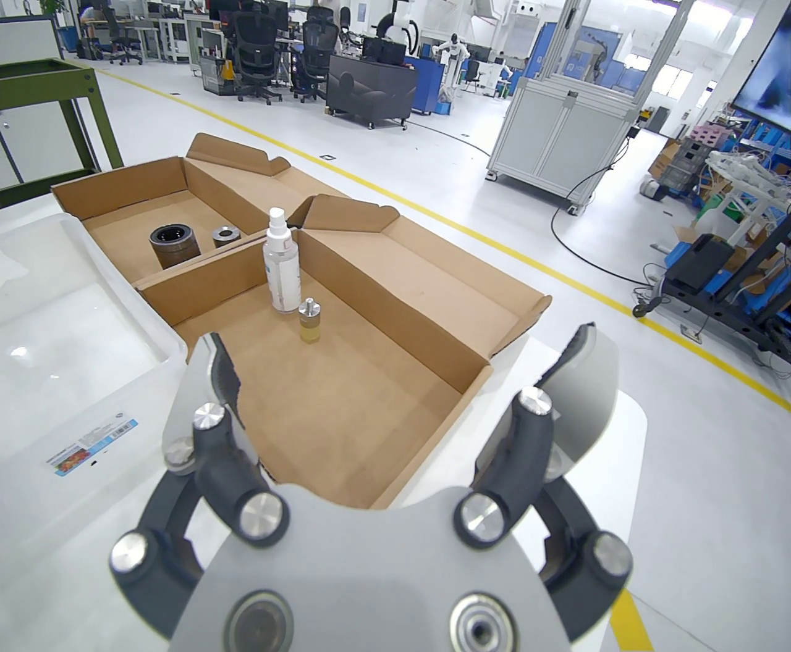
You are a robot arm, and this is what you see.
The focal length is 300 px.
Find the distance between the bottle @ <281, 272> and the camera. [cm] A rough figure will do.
Roughly 36 centimeters from the viewpoint.
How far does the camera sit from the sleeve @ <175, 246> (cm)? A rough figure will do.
The camera is 37 centimeters from the sleeve @ <175, 246>.
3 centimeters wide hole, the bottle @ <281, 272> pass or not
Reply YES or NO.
NO
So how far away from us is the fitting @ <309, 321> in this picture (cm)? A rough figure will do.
36 centimeters.
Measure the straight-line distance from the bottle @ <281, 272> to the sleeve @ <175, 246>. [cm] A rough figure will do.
Approximately 15 centimeters.
